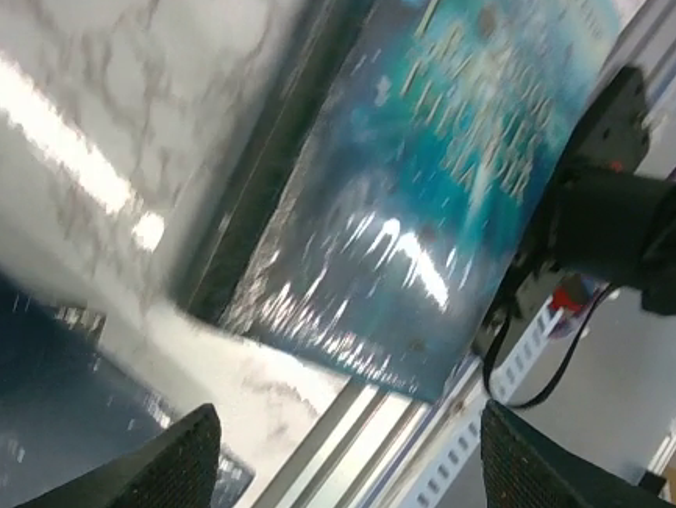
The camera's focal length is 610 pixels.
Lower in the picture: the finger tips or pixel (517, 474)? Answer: pixel (517, 474)
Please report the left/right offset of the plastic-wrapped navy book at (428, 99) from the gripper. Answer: right: 30 mm
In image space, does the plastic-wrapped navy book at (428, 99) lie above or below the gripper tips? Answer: above
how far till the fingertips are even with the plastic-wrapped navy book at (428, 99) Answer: 130 mm
